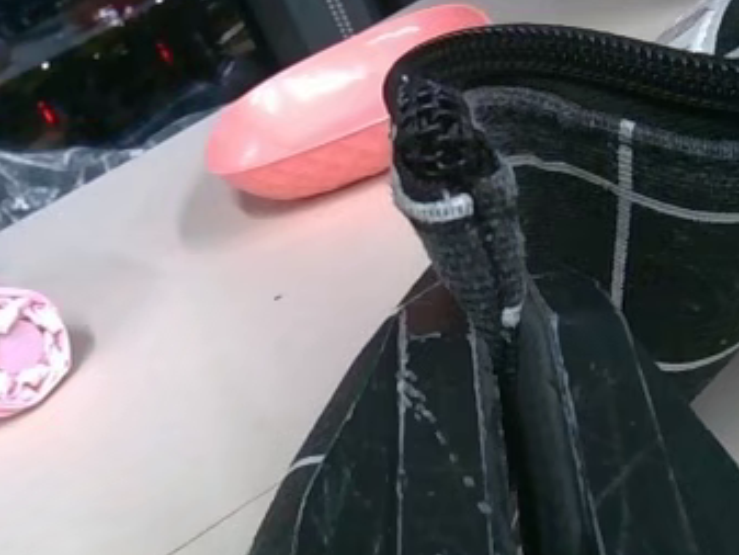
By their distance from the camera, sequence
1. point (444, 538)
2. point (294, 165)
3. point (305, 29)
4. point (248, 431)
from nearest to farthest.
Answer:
point (444, 538), point (248, 431), point (294, 165), point (305, 29)

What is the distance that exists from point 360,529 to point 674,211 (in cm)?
7.4

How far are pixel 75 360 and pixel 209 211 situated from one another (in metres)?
0.119

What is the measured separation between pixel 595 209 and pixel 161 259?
32.4 cm

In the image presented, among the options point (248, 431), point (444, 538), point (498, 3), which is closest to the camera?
point (444, 538)

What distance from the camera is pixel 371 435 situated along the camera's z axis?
68 millimetres

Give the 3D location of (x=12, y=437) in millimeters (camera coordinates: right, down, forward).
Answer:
(-129, 58, 322)

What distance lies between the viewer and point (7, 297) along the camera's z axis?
32.5cm

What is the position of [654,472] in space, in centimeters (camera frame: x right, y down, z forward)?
(2.1, 1.4, 6.2)

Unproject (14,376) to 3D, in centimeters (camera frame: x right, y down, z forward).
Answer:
(-12.9, 3.6, 32.3)

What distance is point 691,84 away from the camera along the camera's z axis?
105 mm

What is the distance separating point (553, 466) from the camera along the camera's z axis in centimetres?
6.5

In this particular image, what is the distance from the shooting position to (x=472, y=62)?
101mm

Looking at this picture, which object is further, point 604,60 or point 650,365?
point 604,60

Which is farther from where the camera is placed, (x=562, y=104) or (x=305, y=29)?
(x=305, y=29)

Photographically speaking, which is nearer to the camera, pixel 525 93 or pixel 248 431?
pixel 525 93

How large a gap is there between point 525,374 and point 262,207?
354mm

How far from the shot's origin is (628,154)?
0.365 ft

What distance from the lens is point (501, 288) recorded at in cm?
7.6

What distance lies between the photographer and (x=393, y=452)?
6.6 centimetres

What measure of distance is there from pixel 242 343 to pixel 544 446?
250 millimetres

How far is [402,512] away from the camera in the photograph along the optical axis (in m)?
0.061
